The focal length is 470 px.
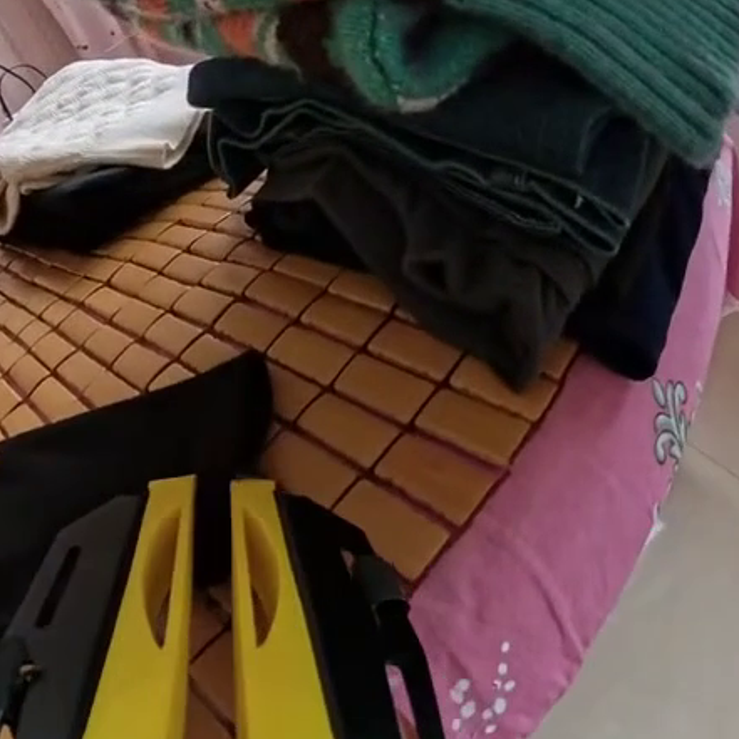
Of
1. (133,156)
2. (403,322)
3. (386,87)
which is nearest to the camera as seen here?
(386,87)

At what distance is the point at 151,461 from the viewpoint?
185 millimetres

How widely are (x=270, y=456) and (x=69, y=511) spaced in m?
0.10

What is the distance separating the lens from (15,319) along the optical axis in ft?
1.00

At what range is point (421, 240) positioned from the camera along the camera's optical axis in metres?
0.20

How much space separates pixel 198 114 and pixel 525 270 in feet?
1.04

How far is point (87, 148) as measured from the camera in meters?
0.33

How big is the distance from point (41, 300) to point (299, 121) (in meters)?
0.25

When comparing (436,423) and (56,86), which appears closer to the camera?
(436,423)

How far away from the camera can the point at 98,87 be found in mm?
416

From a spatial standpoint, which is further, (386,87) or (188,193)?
(188,193)

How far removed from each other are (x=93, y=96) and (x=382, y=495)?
1.658 ft

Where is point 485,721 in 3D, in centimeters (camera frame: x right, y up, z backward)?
(4.9, -11.2, -13.1)

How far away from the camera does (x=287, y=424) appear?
0.20m

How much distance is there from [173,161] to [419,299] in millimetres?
263

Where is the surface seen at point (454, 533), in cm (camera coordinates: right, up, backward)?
(3.1, -5.4, -15.7)

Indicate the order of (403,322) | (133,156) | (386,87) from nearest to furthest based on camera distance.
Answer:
(386,87), (403,322), (133,156)

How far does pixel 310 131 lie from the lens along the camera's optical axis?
0.23 m

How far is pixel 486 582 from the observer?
0.15m

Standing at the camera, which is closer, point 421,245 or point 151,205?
point 421,245

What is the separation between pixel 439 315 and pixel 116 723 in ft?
0.60

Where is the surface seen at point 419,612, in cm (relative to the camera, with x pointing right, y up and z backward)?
(2.1, -7.8, -14.5)

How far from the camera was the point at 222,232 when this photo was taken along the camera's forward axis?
313mm
